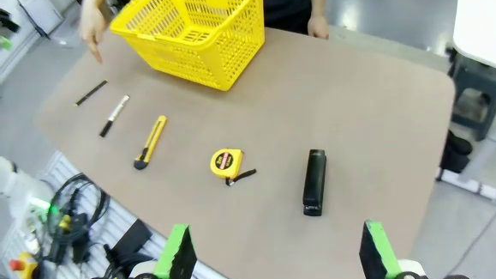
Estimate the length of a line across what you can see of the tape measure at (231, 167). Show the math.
Physical size: about 7.1 cm
Endpoints: (219, 150), (239, 178)
Apparent size = sqrt((239 - 219)^2 + (178 - 150)^2) = 34 px
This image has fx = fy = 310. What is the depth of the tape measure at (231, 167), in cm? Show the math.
Depth = focal length * physical size / apparent size = 310 * 7.1 / 34 = 64.7 cm
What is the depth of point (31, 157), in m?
2.03
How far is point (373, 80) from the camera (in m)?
0.67
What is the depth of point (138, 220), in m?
0.75
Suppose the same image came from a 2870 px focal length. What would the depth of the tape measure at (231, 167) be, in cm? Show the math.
Depth = focal length * physical size / apparent size = 2870 * 7.1 / 34 = 599.3 cm
